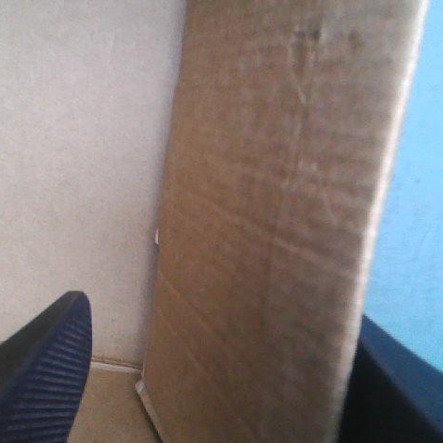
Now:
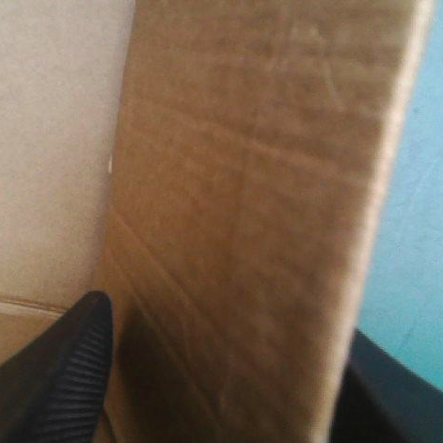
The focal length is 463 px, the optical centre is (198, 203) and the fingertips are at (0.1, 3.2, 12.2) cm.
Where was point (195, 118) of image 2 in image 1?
[229, 213]
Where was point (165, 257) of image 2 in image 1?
[210, 319]
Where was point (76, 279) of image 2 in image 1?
[128, 334]
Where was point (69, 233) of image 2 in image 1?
[119, 295]
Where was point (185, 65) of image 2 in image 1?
[218, 169]
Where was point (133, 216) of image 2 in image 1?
[180, 283]
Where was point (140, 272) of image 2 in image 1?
[190, 330]
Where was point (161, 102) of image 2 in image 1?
[200, 194]
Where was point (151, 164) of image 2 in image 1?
[195, 242]
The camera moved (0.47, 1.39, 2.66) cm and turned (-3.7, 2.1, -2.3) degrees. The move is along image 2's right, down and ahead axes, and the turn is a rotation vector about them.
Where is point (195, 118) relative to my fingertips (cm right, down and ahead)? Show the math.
In image 1: (229, 213)
Lens distortion: small
With the camera's turn undone = (229, 213) rotated by (3.7, -2.1, 2.3) degrees = (212, 184)
Disparity in y = 184 - 118 = 66 px
Pixels from centre = 184 - 203 = -19 px
Depth = (focal length * move down - pixels from centre * move ahead) / disparity = (463 * 1.39 - (-19) * 2.66) / 66 = (643.57 - (-50.54)) / 66 = 694.11 / 66 = 10.5 cm
Right of the camera = (x - centre x) * depth / focal length = (195 - 198) * 10.5 / 463 = -0.1 cm
Down from the camera = (y - centre y) * depth / focal length = (118 - 203) * 10.5 / 463 = -1.9 cm
Offset = (right, down, depth) - fingertips = (-0.1, -1.9, 10.5) - (0.1, 3.2, 12.2) = (-0.2, -5.1, -1.7) cm
Would closing now pinch that exact spot? no
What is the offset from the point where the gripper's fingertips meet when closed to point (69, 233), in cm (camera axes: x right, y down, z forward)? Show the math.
In image 1: (119, 295)
Lens distortion: small
With the camera's turn undone = (119, 295) rotated by (3.7, -2.1, 2.3) degrees = (99, 261)
Disparity in x = 99 - 69 = 30 px
Pixels from centre = 99 - 198 = -99 px
Depth = (focal length * move right - pixels from centre * move ahead) / disparity = (463 * 0.47 - (-99) * 2.66) / 30 = (217.61 - (-263.34)) / 30 = 480.95 / 30 = 16.0 cm
Right of the camera = (x - centre x) * depth / focal length = (69 - 198) * 16.0 / 463 = -4.5 cm
Down from the camera = (y - centre y) * depth / focal length = (233 - 203) * 16.0 / 463 = 1.0 cm
Offset = (right, down, depth) - fingertips = (-4.5, 1.0, 16.0) - (0.1, 3.2, 12.2) = (-4.6, -2.2, 3.8) cm
Would closing now pinch that exact spot? no
